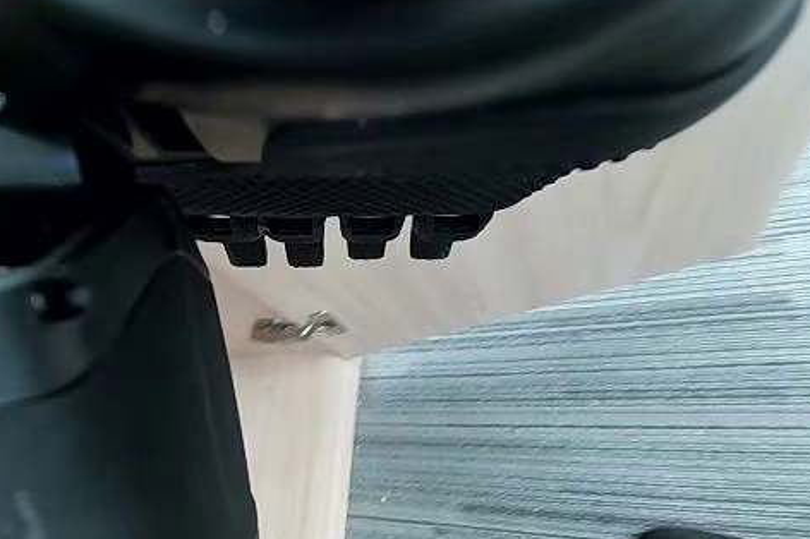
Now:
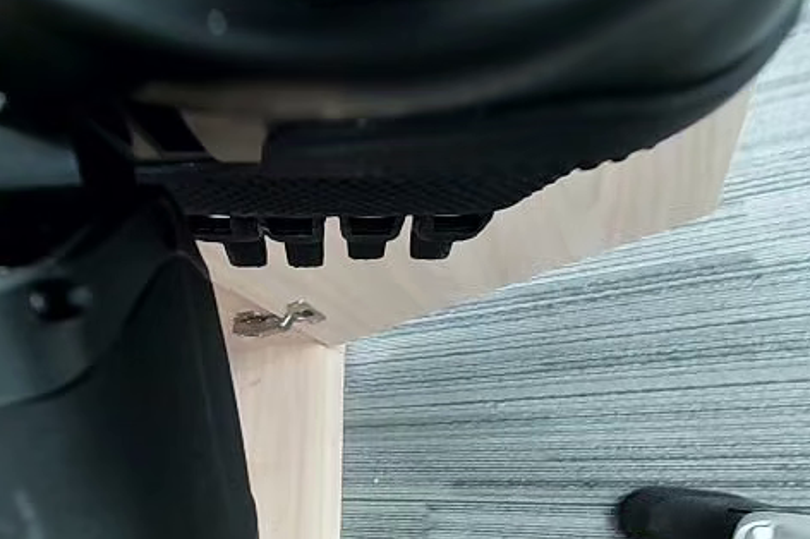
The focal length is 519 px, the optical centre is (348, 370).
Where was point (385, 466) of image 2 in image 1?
[393, 484]
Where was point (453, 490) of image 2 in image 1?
[462, 514]
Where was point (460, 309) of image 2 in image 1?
[483, 329]
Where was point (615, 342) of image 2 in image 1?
[640, 375]
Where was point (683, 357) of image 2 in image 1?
[710, 396]
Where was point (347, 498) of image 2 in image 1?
[352, 515]
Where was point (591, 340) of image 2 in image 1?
[615, 371]
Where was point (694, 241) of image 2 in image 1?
[729, 276]
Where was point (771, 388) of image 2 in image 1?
[798, 434]
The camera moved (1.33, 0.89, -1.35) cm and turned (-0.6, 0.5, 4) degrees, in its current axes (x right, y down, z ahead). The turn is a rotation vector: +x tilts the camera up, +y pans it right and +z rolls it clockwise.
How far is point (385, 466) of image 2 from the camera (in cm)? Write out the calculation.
In image 1: (393, 484)
Lens distortion: small
Without the rotation = (393, 484) rotated by (0.6, -0.5, -4) degrees = (396, 475)
Disparity in x = 396 − 385 = 11 px
Pixels from centre = 396 − 348 = 48 px
Depth = (focal length × move right − pixels from centre × move ahead) / disparity = (519 × 1.33 − 48 × (-1.35)) / 11 = (690.27 − (-64.8)) / 11 = 755.07 / 11 = 68.6 cm
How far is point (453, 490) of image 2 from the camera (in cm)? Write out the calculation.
In image 1: (462, 514)
Lens distortion: small
Without the rotation = (462, 514) rotated by (0.6, -0.5, -4) degrees = (466, 500)
Disparity in x = 466 − 453 = 13 px
Pixels from centre = 466 − 348 = 118 px
Depth = (focal length × move right − pixels from centre × move ahead) / disparity = (519 × 1.33 − 118 × (-1.35)) / 13 = (690.27 − (-159.3)) / 13 = 849.57 / 13 = 65.4 cm
